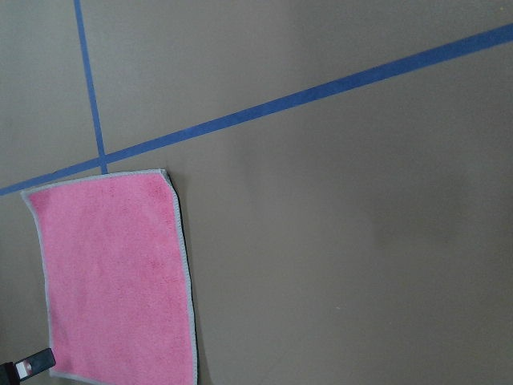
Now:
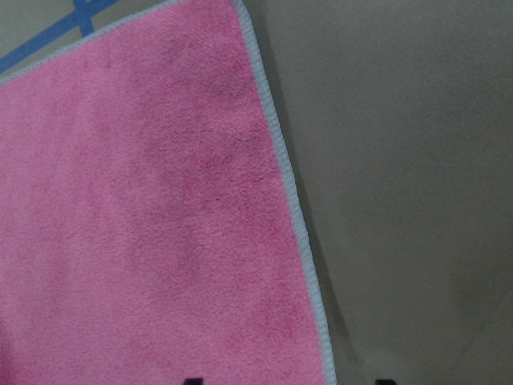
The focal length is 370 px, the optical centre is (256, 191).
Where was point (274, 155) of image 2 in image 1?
[182, 271]
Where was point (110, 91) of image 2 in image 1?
[112, 210]
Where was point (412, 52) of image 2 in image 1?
[245, 239]
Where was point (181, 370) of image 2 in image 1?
[135, 366]
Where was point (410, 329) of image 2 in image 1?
[233, 374]
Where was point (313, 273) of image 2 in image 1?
[194, 335]
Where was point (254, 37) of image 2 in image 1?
[179, 207]
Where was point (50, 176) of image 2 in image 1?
[81, 245]
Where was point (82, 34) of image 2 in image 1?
[101, 172]
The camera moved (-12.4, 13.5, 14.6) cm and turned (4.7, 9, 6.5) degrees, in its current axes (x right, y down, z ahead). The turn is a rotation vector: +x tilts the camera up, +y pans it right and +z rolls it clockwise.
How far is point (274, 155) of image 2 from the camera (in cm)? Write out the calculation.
Match in image 1: (182, 271)
Lens distortion: small
Without the rotation = (182, 271) rotated by (-4.7, -9, -6.5) degrees = (129, 320)
Disparity in y = 320 − 155 = 165 px
Pixels from centre = 320 − 191 = 129 px
Depth = (focal length × move down − pixels from centre × move ahead) ÷ disparity = (370 × 13.5 − 129 × 14.6) ÷ 165 = (4995 − 1883.4) ÷ 165 = 3111.6 ÷ 165 = 18.9 cm
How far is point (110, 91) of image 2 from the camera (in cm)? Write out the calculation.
Match in image 1: (112, 210)
Lens distortion: small
Without the rotation = (112, 210) rotated by (-4.7, -9, -6.5) degrees = (44, 265)
Disparity in y = 265 − 91 = 174 px
Pixels from centre = 265 − 191 = 74 px
Depth = (focal length × move down − pixels from centre × move ahead) ÷ disparity = (370 × 13.5 − 74 × 14.6) ÷ 174 = (4995 − 1080.4) ÷ 174 = 3914.6 ÷ 174 = 22.5 cm
